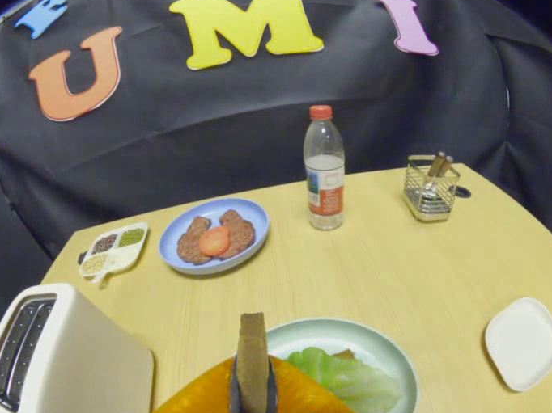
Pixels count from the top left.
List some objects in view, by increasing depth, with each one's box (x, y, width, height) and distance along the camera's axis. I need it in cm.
- clear plastic bottle: [304, 105, 41, 125], 35.4 cm
- metal wire basket: [403, 155, 57, 66], 38.3 cm
- red tomato slice: [198, 225, 32, 32], 43.8 cm
- brown meat patty: [177, 216, 34, 48], 44.9 cm
- brown meat patty: [219, 210, 36, 50], 45.5 cm
- white divided sauce dish: [79, 222, 69, 62], 47.1 cm
- blue plate: [159, 198, 111, 77], 51.0 cm

